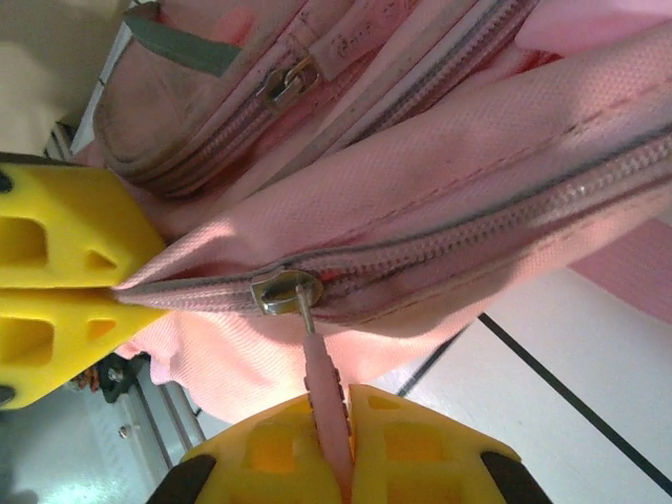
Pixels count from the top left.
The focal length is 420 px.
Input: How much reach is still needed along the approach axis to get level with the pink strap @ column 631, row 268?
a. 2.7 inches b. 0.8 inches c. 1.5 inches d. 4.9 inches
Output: a. 2.7 inches
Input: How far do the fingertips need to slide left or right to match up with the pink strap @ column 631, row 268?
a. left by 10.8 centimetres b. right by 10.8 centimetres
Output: b. right by 10.8 centimetres
